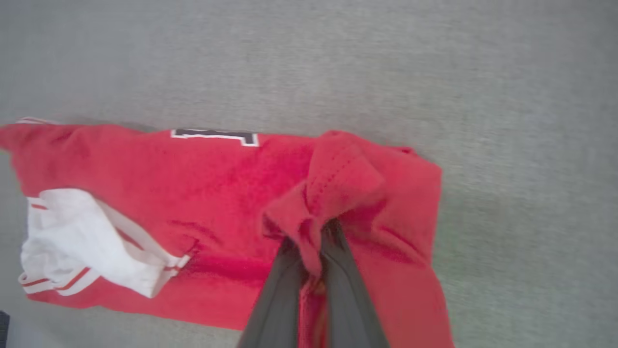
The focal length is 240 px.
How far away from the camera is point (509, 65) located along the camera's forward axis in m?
0.15

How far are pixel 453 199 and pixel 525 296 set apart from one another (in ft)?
0.22

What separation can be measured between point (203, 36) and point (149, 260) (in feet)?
0.63

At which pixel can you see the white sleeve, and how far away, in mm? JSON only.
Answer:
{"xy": [82, 241], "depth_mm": 156}

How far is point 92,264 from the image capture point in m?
0.15

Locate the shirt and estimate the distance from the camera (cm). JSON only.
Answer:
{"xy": [217, 174], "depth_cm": 16.3}

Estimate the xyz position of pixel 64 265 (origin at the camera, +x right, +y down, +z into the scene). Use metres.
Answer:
(-0.193, 0.072, 0.178)

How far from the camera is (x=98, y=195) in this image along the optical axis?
0.17 metres

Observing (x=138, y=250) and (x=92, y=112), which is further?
(x=92, y=112)

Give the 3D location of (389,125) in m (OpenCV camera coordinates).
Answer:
(0.055, -0.033, 0.161)

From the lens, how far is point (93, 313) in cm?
22.3

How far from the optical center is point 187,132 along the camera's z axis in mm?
174

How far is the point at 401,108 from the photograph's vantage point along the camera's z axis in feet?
0.53

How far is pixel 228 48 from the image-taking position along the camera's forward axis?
20.1 cm

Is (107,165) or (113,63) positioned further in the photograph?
(113,63)

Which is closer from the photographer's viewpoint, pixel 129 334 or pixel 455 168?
pixel 455 168

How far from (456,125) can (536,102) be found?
0.05m

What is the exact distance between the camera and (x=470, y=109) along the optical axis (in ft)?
0.50

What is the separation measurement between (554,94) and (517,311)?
13.7 cm
